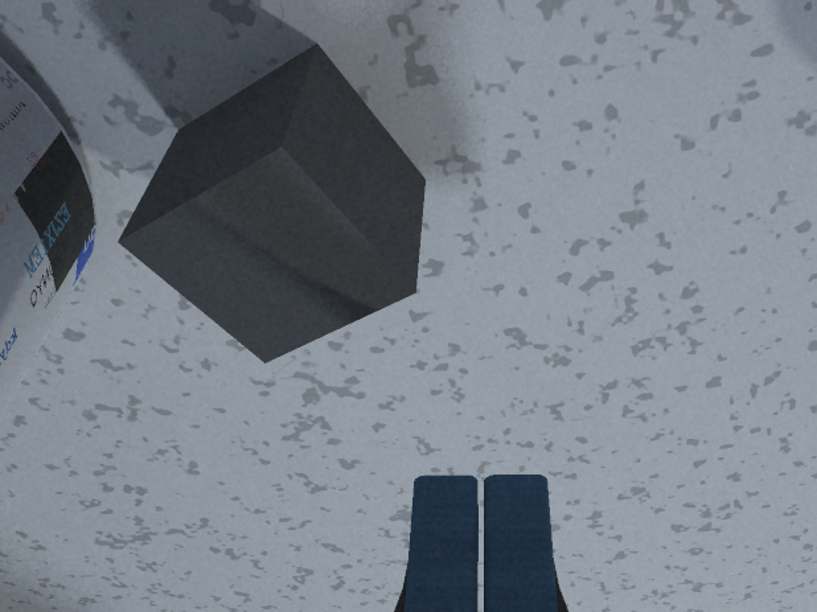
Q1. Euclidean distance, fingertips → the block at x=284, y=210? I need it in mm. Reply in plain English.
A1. Measured at the fingertips, my distance to the block at x=284, y=210 is 54 millimeters.

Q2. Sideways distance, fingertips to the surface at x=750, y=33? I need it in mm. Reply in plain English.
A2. Measured sideways from the fingers, the position of the surface at x=750, y=33 is 44 millimeters right.

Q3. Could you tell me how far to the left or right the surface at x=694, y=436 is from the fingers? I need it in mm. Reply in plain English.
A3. I need to move sideways to line up with the surface at x=694, y=436, and the move is 53 millimeters right.

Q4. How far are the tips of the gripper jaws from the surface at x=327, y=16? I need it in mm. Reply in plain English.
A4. The distance from the fingertips to the surface at x=327, y=16 is 79 millimeters.

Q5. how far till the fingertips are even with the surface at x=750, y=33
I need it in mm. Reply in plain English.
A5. Counting only the direction the gripper points, the surface at x=750, y=33 is ahead of the jaw tips by 47 millimeters.

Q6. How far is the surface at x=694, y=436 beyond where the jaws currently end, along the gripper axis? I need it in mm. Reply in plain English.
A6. The remaining forward travel before the fingers are even with the surface at x=694, y=436 is 48 millimeters.

